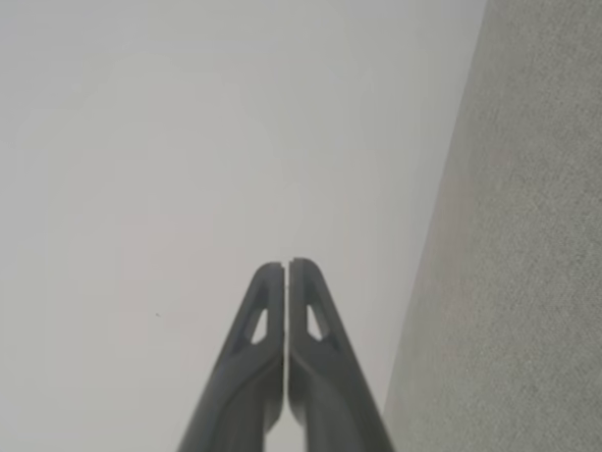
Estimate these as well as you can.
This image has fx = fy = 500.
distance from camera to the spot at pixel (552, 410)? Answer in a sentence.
Looking through the camera, the spot at pixel (552, 410) is about 25.0 cm away.
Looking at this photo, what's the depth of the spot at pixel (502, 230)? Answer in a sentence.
The spot at pixel (502, 230) sits 30.8 cm from the camera.
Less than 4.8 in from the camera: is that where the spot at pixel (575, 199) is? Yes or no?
no
